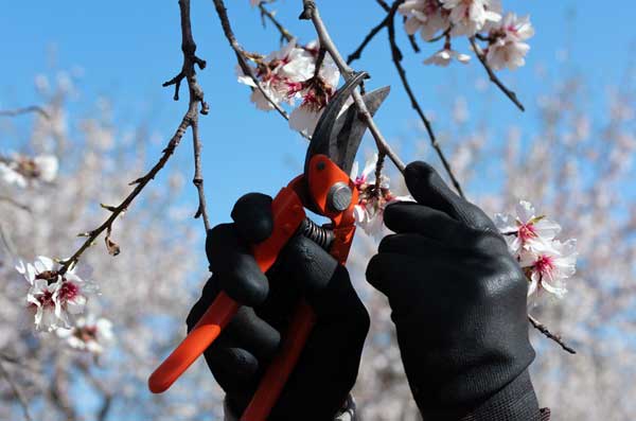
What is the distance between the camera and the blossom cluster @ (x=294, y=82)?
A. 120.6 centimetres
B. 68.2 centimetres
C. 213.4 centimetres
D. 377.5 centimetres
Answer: B
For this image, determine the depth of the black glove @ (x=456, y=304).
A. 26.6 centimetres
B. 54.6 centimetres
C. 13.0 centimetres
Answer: B
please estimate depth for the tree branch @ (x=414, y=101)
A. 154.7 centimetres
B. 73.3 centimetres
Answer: B
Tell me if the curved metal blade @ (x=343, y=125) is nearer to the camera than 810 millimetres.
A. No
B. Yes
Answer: B
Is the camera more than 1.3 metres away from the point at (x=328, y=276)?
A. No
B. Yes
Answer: A
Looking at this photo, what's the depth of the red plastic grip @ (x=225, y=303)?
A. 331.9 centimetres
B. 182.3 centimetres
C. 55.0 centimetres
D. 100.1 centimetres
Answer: C
